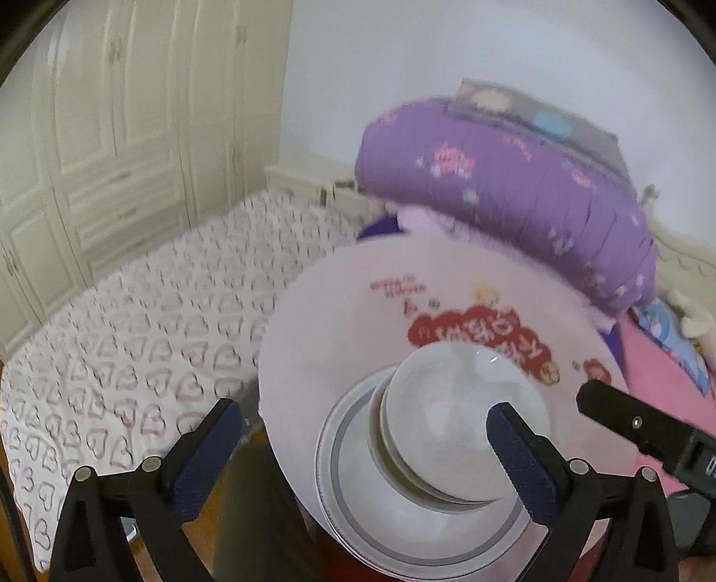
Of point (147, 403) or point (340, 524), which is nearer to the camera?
point (340, 524)

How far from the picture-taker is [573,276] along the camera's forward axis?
2.246 feet

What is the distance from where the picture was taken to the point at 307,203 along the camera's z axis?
145.3 centimetres

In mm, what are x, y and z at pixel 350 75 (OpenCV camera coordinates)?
(-53, -1279, 1398)

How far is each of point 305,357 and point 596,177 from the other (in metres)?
1.009

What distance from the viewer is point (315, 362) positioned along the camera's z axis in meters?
0.350

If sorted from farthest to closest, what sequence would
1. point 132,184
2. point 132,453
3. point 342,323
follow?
point 132,184 → point 132,453 → point 342,323

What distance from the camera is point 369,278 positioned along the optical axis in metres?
0.485

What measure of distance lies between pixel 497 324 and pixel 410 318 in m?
0.154

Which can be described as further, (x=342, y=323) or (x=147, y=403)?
(x=147, y=403)

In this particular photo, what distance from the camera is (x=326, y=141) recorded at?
68.00 inches

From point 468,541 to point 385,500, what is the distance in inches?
4.04

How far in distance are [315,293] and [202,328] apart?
1.937ft

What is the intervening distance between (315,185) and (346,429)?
1417 millimetres

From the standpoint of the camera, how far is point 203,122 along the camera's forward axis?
1325mm

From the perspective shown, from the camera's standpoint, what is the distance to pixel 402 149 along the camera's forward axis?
800mm

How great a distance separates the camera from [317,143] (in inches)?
69.88

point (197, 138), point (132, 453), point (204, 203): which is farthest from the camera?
point (204, 203)

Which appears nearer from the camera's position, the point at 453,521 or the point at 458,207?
the point at 453,521

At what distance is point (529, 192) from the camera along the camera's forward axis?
0.656 m

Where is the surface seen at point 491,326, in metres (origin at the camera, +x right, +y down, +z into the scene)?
(0.215, 0.054, 0.440)

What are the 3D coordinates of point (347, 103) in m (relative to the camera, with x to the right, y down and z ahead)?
(-0.066, -1.127, 1.510)

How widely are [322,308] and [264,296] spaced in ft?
2.031
